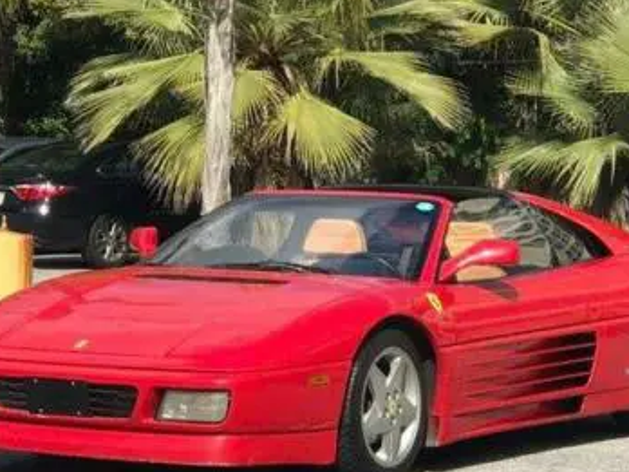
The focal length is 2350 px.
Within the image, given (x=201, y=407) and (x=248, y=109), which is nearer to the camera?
(x=201, y=407)

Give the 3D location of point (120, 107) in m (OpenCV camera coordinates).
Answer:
(-2.10, -1.39, 25.42)

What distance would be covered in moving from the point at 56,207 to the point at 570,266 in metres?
14.8

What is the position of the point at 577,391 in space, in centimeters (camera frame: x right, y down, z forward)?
(122, 72, 1088)

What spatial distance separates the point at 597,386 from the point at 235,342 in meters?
2.44

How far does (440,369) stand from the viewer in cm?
1005

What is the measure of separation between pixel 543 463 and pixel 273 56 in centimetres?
1562

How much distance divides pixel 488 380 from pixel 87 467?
1.80 m

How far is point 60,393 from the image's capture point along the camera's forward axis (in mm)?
9386

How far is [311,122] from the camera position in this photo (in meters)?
24.9

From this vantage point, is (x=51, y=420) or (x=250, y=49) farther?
(x=250, y=49)

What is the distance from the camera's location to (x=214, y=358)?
9.15 meters

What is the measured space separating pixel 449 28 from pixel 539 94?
132cm

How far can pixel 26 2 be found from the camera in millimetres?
30865

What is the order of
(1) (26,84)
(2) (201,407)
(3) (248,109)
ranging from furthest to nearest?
(1) (26,84) → (3) (248,109) → (2) (201,407)

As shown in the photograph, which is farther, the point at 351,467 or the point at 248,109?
the point at 248,109

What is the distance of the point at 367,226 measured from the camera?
10.6 m

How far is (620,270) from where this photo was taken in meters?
11.4

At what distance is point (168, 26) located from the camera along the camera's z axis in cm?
2567

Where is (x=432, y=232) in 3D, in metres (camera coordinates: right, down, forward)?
(0.53, -0.02, 10.54)

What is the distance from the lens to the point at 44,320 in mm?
9771

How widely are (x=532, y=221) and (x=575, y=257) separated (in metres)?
0.27

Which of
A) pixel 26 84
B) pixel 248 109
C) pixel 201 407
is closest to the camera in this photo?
pixel 201 407
